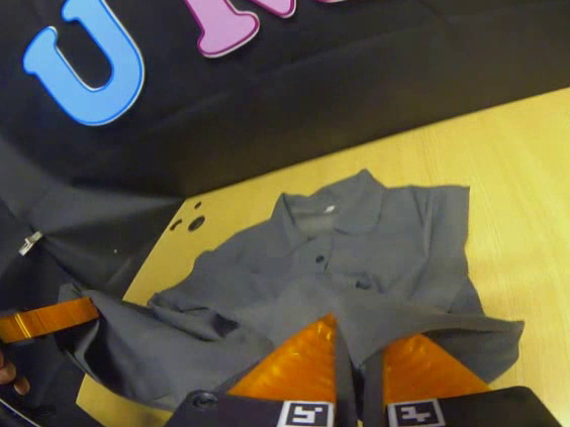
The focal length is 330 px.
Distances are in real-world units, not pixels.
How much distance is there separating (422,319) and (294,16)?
1.536 feet

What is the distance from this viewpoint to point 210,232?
0.699 m

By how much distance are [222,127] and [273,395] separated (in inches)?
23.68

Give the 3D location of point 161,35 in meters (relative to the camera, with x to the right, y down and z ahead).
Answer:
(-0.229, -0.325, 0.446)

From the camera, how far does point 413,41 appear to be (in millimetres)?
402

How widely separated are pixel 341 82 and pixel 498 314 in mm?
454

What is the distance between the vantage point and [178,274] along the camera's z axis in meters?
0.640

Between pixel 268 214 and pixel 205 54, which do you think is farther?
pixel 268 214

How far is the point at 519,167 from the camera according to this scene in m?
0.371

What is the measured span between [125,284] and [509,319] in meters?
1.070

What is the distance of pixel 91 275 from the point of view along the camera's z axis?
3.070 ft

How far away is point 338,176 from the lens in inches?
23.79

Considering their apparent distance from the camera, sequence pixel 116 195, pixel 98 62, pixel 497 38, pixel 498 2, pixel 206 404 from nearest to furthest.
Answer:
pixel 206 404
pixel 498 2
pixel 497 38
pixel 98 62
pixel 116 195

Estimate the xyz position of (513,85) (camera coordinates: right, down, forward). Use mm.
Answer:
(406, -258, 434)

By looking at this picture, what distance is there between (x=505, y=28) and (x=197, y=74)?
52.9cm

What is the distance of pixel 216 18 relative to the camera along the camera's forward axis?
0.409 metres

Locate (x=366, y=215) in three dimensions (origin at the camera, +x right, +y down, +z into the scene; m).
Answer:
(0.120, 0.004, 0.469)

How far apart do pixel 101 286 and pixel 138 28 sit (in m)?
0.916

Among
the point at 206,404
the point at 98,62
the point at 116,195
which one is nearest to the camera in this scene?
the point at 206,404

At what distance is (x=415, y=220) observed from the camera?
406 millimetres

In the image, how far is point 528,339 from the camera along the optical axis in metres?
0.215

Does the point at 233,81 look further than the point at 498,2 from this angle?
Yes

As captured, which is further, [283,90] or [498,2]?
[283,90]
